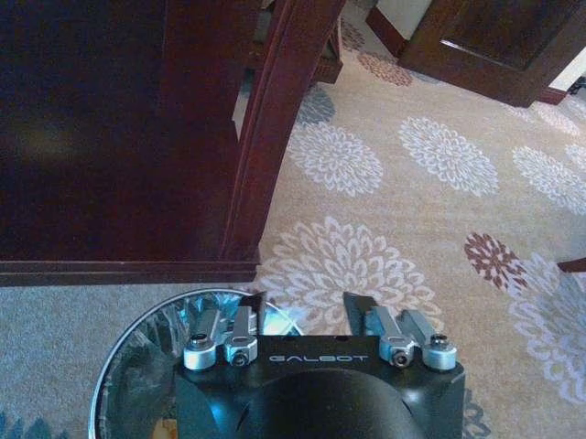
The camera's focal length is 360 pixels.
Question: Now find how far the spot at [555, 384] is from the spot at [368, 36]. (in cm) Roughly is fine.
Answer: Somewhere around 183 centimeters.

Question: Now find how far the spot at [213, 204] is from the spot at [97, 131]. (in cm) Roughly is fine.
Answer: Somewhere around 29 centimeters.

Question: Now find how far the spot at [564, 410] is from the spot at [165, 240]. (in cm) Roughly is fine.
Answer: Somewhere around 93 centimeters.

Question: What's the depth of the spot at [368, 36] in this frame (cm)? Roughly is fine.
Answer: Roughly 198 centimeters.

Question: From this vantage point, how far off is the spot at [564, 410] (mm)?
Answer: About 784 millimeters from the camera.

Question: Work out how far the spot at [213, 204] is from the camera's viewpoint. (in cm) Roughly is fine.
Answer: 75 centimeters.

